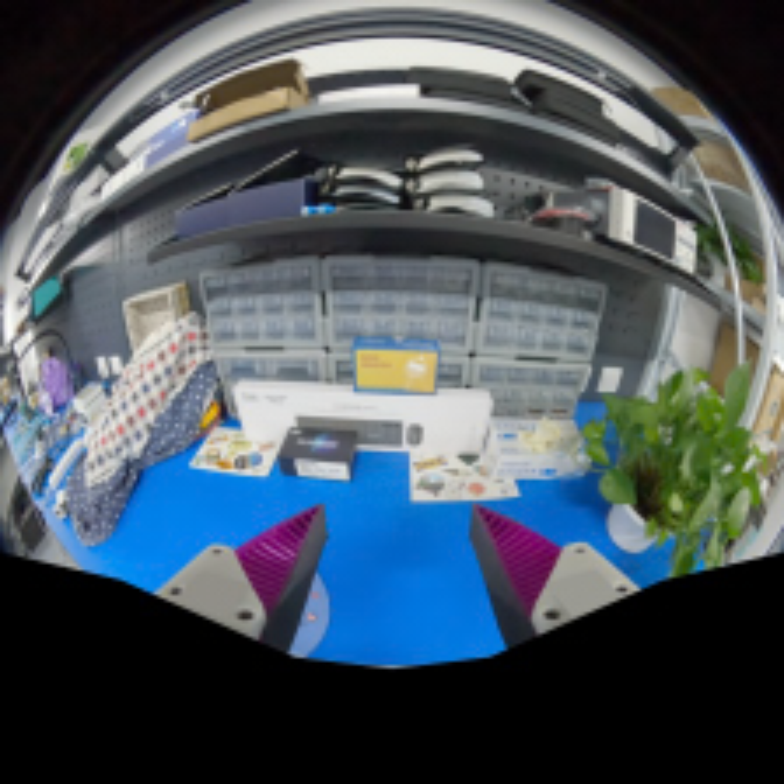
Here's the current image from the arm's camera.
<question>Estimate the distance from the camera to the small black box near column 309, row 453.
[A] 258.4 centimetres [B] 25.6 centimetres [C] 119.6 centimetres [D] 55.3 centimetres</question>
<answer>D</answer>
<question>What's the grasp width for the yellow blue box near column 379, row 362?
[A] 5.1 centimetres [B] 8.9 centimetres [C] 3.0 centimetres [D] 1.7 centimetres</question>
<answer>B</answer>
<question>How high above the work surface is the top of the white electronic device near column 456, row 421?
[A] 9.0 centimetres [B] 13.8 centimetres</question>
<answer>B</answer>
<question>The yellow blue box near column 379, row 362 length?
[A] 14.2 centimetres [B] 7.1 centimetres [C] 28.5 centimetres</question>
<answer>A</answer>
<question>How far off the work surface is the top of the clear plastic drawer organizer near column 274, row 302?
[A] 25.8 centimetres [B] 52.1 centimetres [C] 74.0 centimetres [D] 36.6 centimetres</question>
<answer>D</answer>
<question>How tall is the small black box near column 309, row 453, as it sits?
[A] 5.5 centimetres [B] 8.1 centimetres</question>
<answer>A</answer>
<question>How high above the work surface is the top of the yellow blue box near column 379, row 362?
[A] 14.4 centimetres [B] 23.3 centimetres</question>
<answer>B</answer>
